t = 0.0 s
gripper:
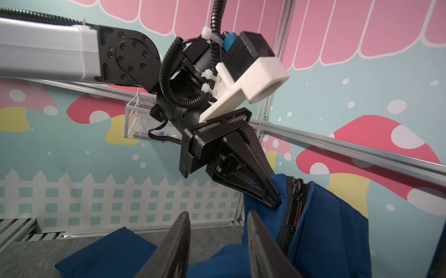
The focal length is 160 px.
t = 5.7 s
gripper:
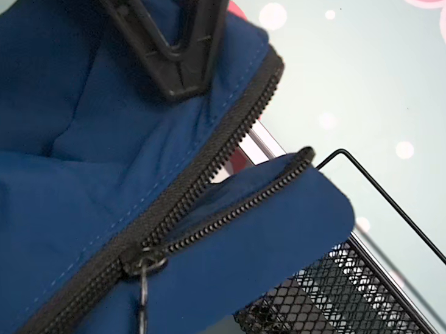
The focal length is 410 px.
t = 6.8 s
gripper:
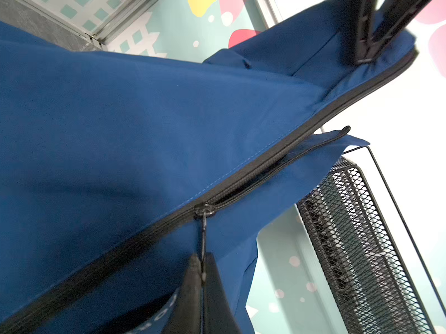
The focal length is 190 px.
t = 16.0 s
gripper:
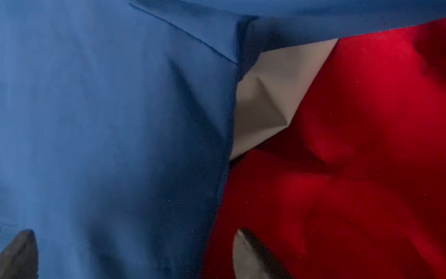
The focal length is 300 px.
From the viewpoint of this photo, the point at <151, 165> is 11 cm away.
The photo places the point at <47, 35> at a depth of 13 cm.
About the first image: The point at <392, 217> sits 31 cm from the camera.
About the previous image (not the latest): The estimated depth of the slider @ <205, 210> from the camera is 11 cm.
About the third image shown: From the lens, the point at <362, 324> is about 28 cm away.
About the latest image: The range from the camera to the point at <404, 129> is 13 cm.
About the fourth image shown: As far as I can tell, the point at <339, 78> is 14 cm from the camera.
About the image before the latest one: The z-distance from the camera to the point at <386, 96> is 41 cm.
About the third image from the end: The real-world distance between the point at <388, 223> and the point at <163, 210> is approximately 39 cm.
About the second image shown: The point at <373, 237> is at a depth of 46 cm.
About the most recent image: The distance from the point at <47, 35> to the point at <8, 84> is 4 cm.
